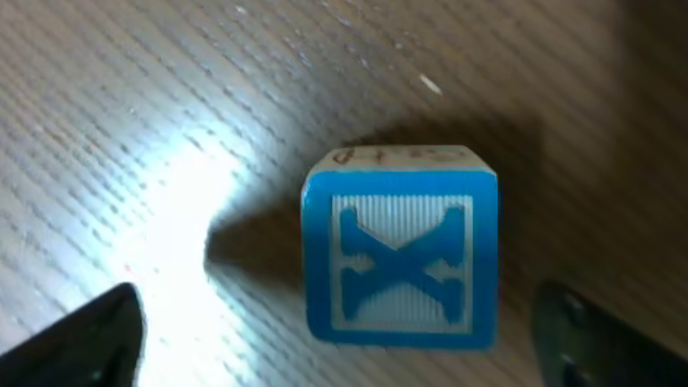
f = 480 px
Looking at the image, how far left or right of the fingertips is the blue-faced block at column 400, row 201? Right 0.011 metres
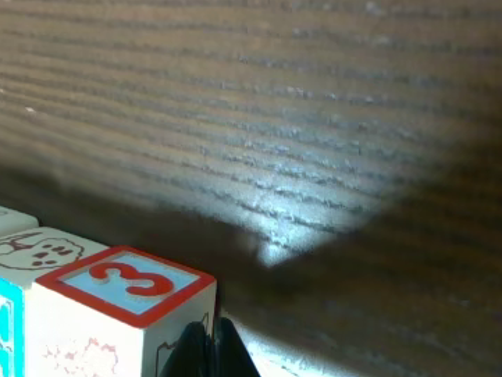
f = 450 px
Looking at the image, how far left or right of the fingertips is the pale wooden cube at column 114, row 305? Left 0.016 metres
